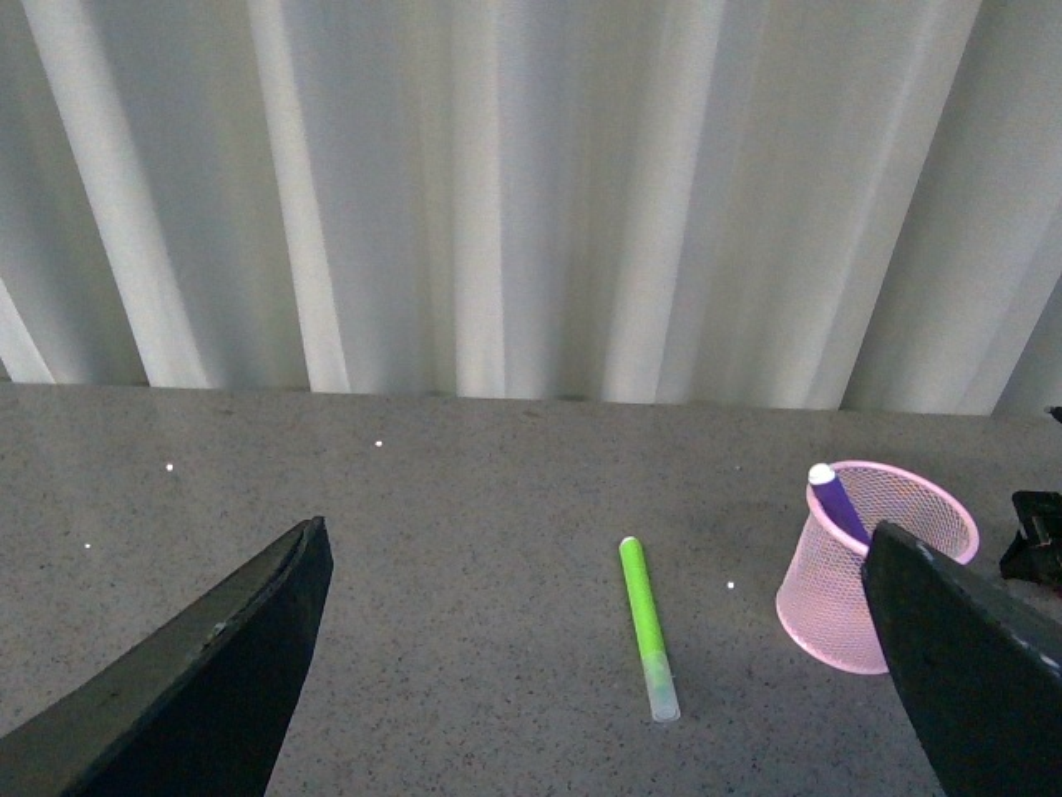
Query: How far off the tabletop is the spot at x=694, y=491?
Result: approximately 0.0 cm
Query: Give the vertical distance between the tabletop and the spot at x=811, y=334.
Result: approximately 8.0 cm
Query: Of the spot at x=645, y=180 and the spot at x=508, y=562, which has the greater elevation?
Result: the spot at x=645, y=180
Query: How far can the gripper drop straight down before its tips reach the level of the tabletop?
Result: approximately 26.7 cm
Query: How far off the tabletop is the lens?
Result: approximately 33.8 cm
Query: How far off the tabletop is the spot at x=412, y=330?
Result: approximately 5.1 cm
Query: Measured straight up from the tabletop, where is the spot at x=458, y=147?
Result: approximately 23.4 cm
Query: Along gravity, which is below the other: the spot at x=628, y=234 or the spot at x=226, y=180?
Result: the spot at x=628, y=234
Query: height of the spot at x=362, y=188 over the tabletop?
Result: approximately 19.7 cm
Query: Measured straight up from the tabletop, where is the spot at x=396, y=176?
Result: approximately 20.2 cm
